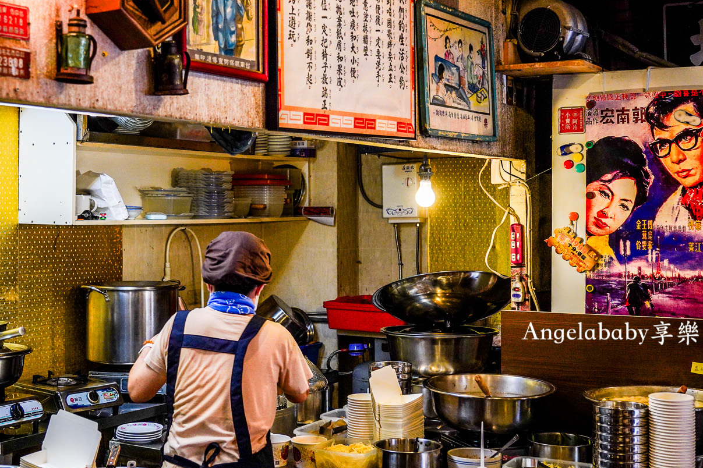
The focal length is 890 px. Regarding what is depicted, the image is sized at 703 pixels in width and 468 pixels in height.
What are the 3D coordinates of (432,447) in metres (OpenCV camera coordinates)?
(0.31, 0.82, 3.52)

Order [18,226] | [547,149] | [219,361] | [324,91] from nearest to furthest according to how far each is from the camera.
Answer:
[219,361] → [324,91] → [18,226] → [547,149]

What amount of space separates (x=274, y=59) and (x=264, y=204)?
9.96 ft

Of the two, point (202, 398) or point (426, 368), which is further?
point (426, 368)

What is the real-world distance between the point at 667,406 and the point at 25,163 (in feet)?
11.4

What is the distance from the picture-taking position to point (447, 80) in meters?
5.08

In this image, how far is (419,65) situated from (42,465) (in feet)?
9.97

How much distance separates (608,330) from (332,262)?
10.6 feet

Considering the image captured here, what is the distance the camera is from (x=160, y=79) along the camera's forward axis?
2.98 metres

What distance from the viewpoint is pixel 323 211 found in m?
6.96

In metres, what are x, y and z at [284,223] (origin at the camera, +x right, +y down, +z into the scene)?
(-0.54, -0.08, 7.15)

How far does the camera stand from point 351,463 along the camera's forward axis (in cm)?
349

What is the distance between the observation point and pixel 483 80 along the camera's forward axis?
5.57m

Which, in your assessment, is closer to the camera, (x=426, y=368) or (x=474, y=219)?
(x=426, y=368)

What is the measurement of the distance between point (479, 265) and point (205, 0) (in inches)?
153

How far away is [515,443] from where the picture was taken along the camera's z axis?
3928 millimetres

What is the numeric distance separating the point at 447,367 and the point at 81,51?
266cm

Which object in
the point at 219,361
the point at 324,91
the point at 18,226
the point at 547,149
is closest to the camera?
the point at 219,361

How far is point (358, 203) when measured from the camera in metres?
7.37

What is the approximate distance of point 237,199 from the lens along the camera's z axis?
21.8ft

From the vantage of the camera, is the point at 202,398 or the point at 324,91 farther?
the point at 324,91

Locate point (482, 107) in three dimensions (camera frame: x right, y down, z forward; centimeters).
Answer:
(80, -78, 555)

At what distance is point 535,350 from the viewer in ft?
13.8
